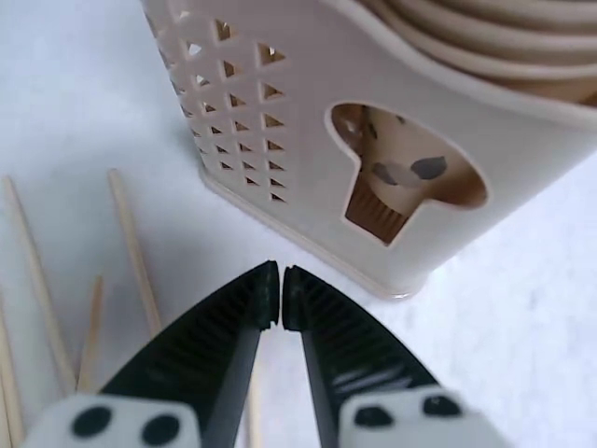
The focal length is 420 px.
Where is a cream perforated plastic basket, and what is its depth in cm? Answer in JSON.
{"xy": [262, 69], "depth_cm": 12.6}
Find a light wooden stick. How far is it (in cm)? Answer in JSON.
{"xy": [127, 221], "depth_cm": 23.8}
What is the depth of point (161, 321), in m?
0.217
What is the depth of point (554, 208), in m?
0.250
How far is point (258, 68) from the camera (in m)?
0.127
